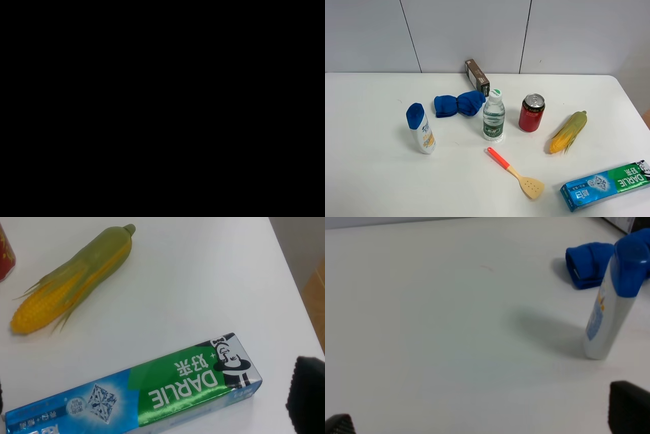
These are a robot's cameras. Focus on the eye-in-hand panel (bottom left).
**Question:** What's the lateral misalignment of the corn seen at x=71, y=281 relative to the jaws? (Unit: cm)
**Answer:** With respect to the gripper tips, the lateral displacement of the corn seen at x=71, y=281 is 7 cm left.

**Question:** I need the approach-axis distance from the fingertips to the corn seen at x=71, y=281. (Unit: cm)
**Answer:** The along-axis distance from the fingertips to the corn seen at x=71, y=281 works out to 30 cm.

